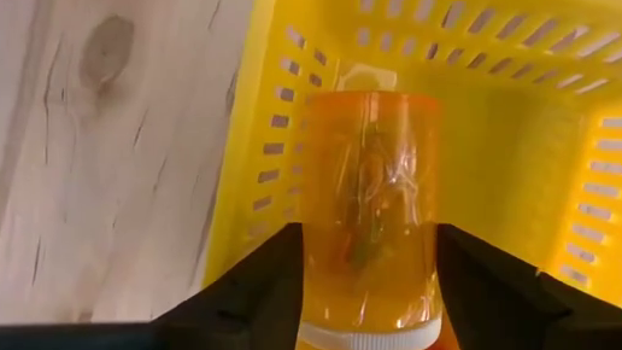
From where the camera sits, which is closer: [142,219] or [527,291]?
[527,291]

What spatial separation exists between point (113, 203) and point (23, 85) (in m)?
0.06

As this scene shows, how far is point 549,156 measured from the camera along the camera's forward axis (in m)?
0.13

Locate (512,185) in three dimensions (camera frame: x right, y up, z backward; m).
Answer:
(0.070, -0.004, -0.130)

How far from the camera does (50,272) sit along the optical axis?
6.26 inches

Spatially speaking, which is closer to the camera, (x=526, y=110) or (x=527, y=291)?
(x=527, y=291)

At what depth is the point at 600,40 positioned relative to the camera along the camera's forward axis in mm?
85

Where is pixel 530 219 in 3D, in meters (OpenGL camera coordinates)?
(0.076, -0.015, -0.131)

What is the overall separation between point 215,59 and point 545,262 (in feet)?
0.45

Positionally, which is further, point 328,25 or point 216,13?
point 216,13

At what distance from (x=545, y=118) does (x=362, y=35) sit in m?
0.07

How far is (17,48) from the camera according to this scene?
0.15 meters

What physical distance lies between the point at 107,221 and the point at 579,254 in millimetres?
170

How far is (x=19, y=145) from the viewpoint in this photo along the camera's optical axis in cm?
15.4

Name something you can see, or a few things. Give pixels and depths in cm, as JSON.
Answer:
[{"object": "pill bottle", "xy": [367, 194], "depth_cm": 9.2}, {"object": "basket", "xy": [621, 194], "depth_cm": 11.4}, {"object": "white cap", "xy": [373, 343], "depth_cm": 9.2}]

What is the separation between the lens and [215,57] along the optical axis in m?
0.14

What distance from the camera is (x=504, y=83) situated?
12.4 centimetres

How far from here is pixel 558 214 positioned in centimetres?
12.9
